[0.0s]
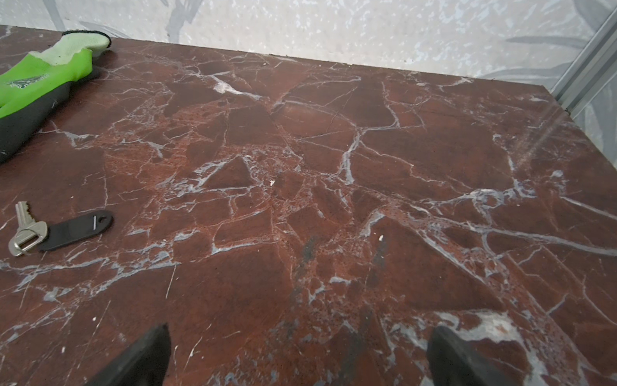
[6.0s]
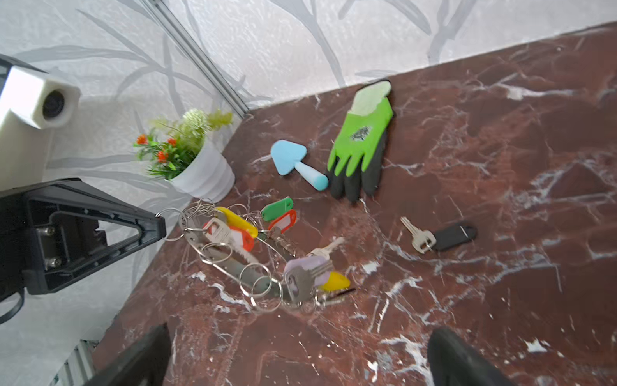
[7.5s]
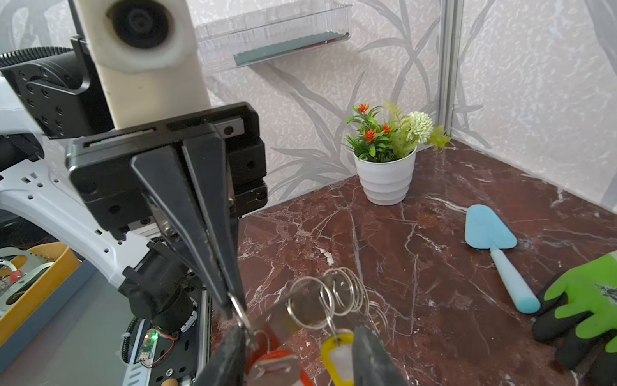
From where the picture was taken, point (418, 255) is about four hundred eighty-four millimetres away.
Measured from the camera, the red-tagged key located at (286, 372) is one hundred thirteen millimetres away.
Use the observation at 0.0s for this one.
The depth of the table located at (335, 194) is two hundred thirty-five millimetres.
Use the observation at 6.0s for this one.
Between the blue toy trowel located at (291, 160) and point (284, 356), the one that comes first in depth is point (284, 356).
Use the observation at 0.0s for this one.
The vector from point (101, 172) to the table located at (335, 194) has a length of two hundred twelve millimetres.
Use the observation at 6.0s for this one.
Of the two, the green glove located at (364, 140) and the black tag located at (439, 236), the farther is the green glove.
